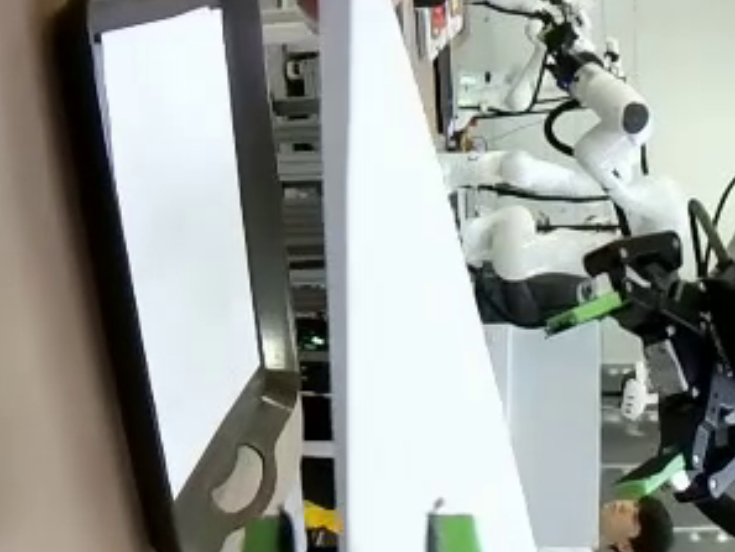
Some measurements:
Looking through the camera, point <689, 132> is about 493.2 centimetres away.
Of the two, point <30, 295> and point <567, 412>, the one nearest the camera is point <30, 295>.
Weighing point <572, 481> against point <206, 154> for camera distance, the nearer is point <206, 154>.
